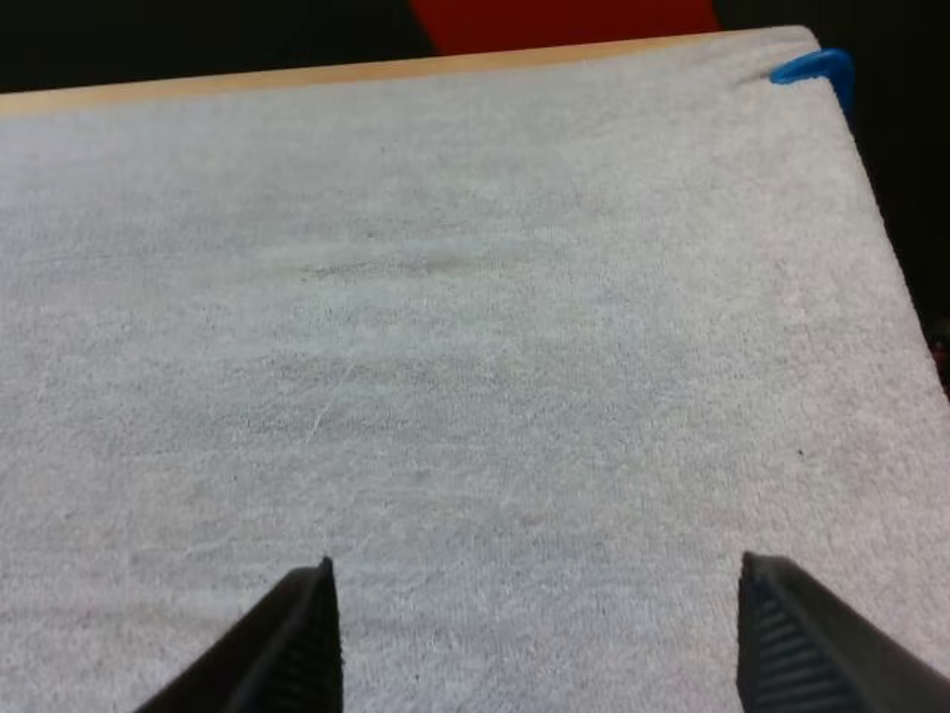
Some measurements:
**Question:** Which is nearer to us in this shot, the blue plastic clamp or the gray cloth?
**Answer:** The gray cloth.

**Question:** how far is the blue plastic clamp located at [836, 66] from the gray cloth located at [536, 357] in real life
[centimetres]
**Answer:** About 33.6 cm.

